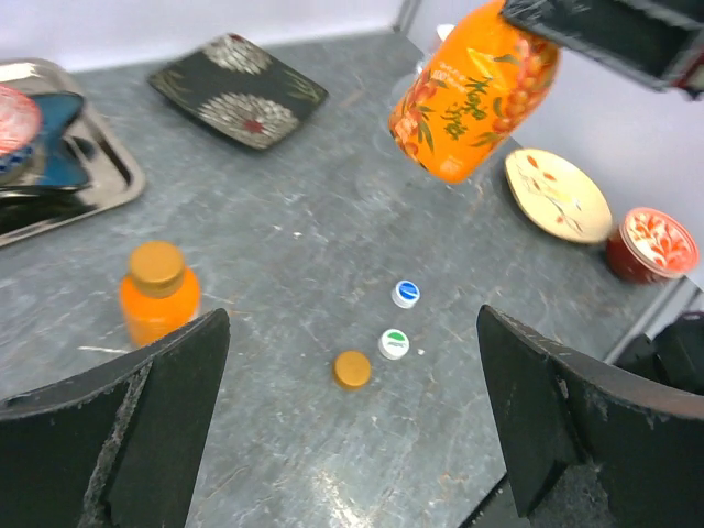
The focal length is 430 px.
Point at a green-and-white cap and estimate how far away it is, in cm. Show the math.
Location: (393, 344)
Edges: (382, 355), (404, 333)
Apparent span = √((404 − 382)² + (355 − 333)²) = 31 px
Real span ≈ 3.5 cm
Distance from the camera = focal length × real span ÷ apparent span = 430 × 3.5 ÷ 31 = 48.5 cm
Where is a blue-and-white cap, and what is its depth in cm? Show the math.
Location: (406, 293)
Edges: (397, 306), (413, 283)
Apparent span = √((413 − 397)² + (306 − 283)²) = 28 px
Real span ≈ 3.3 cm
Distance from the camera = focal length × real span ÷ apparent span = 430 × 3.3 ÷ 28 = 50.7 cm
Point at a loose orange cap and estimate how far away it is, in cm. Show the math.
Location: (352, 369)
Edges: (333, 370), (371, 370)
Apparent span = 371 − 333 = 38 px
Real span ≈ 3.9 cm
Distance from the camera = focal length × real span ÷ apparent span = 430 × 3.9 ÷ 38 = 44.1 cm
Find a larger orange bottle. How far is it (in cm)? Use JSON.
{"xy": [473, 94], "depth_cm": 22.4}
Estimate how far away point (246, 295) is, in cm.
46.4
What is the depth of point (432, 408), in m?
0.459
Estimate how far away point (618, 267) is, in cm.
65.6
